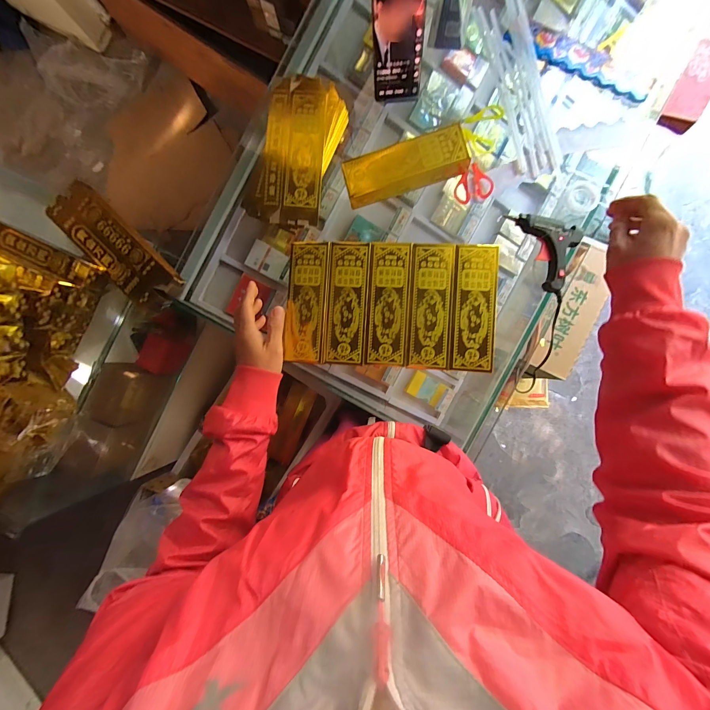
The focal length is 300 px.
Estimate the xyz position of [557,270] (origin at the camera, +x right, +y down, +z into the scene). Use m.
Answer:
(0.311, -0.129, 0.466)

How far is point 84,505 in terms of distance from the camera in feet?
5.705

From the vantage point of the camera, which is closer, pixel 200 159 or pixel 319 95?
pixel 319 95

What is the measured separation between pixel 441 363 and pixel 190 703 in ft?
1.362

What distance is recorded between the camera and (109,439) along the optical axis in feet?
2.363

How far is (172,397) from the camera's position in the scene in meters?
0.837

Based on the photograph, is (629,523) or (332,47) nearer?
(629,523)

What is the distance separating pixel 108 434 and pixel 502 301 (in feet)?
3.146

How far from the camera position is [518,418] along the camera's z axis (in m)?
1.275

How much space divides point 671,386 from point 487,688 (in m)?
0.302

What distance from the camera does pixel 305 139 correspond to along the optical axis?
50.0 centimetres

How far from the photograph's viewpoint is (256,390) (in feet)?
1.288

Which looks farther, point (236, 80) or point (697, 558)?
point (236, 80)

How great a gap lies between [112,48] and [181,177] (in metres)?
0.641

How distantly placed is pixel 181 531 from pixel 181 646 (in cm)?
17.9

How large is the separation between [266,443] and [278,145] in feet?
1.561

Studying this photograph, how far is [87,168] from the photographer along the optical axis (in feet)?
5.099

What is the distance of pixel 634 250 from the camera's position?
0.333 meters

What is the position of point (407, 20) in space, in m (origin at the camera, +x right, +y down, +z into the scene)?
(0.075, -0.473, 0.430)

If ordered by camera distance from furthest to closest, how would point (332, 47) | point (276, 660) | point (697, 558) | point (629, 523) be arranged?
point (332, 47) > point (629, 523) > point (697, 558) > point (276, 660)

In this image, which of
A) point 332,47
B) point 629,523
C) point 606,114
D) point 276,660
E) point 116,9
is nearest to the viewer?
point 276,660

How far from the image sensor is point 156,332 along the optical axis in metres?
0.757

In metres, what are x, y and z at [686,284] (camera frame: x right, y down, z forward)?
(1.323, -0.281, 1.215)
